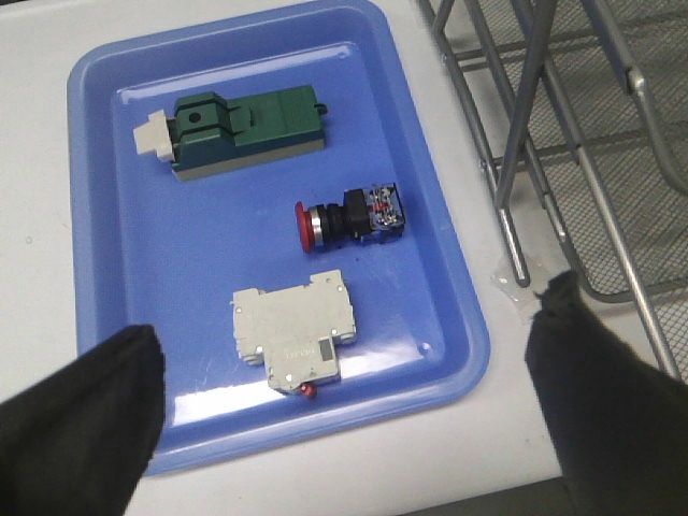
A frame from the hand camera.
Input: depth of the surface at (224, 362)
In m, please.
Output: 0.366
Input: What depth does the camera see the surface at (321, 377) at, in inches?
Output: 12.7
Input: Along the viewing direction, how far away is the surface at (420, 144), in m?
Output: 0.394
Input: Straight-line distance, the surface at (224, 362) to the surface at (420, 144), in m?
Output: 0.212
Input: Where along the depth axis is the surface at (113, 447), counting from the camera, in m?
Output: 0.081
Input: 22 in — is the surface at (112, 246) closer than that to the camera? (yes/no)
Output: Yes.
